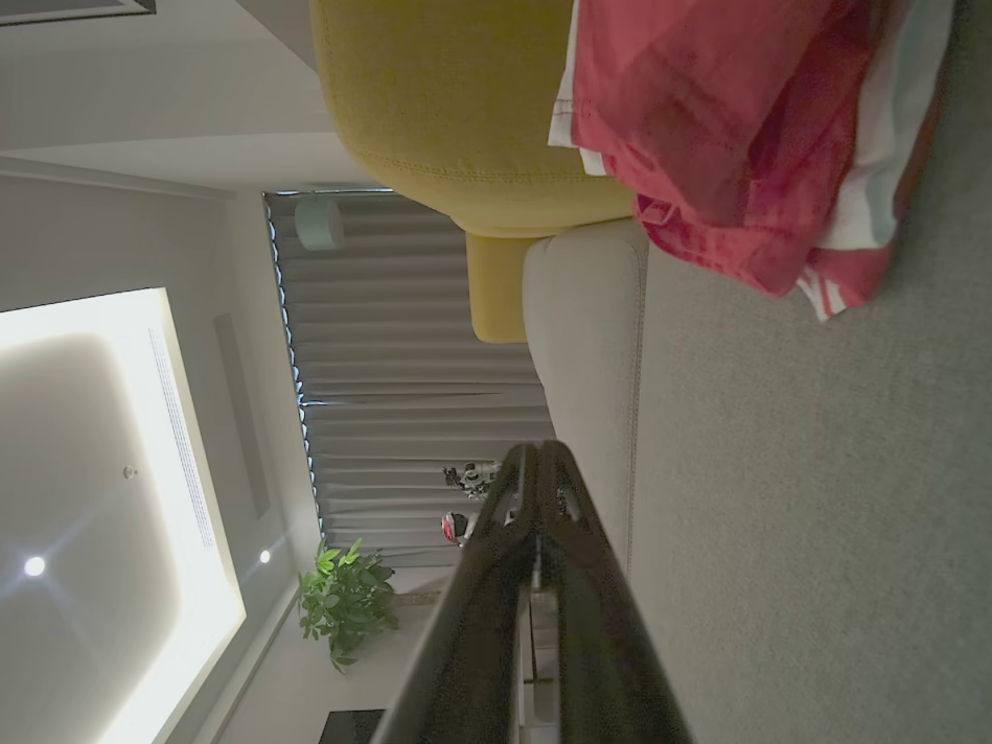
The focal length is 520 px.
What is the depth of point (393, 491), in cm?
416.6
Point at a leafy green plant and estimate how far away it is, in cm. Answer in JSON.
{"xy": [343, 601], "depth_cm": 349.2}
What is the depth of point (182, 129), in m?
1.624
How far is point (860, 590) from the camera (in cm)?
16.2
